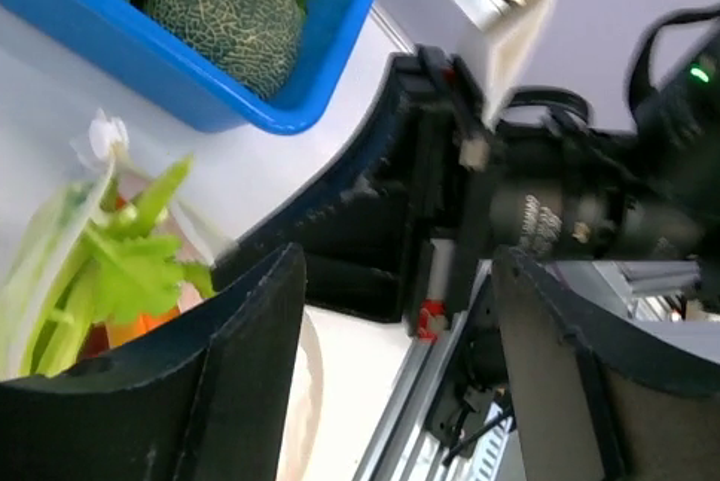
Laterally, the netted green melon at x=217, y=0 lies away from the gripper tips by 5.1 inches to the left.
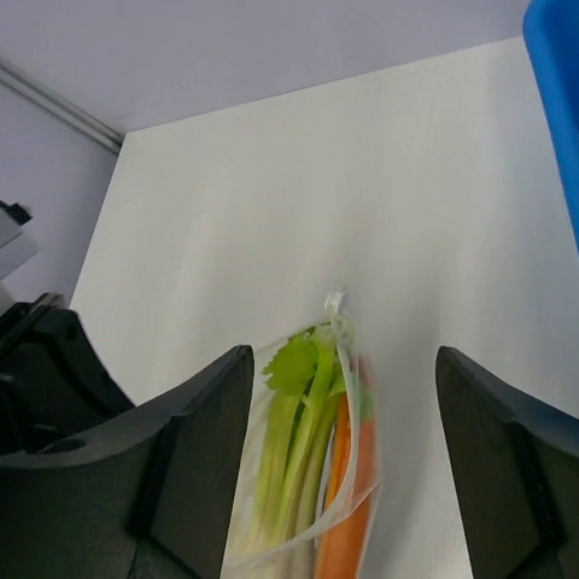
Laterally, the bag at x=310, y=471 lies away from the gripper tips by 0.9 inches to the left.
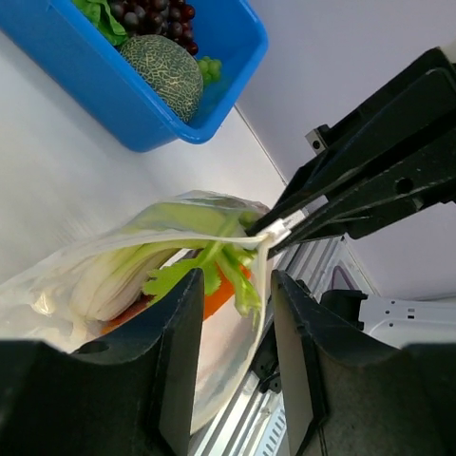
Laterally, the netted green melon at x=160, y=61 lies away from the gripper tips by 3.7 inches to the left.
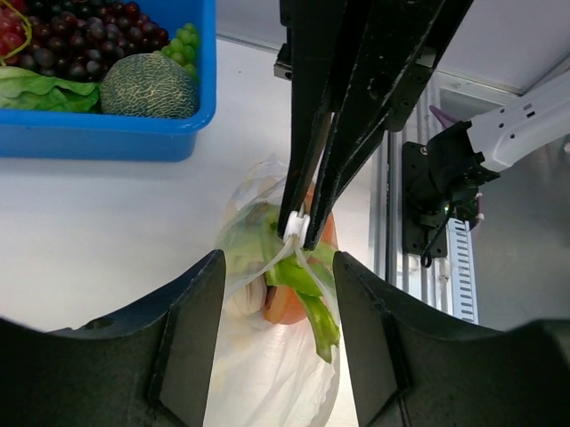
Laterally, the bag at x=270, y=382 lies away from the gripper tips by 0.7 inches to the left.
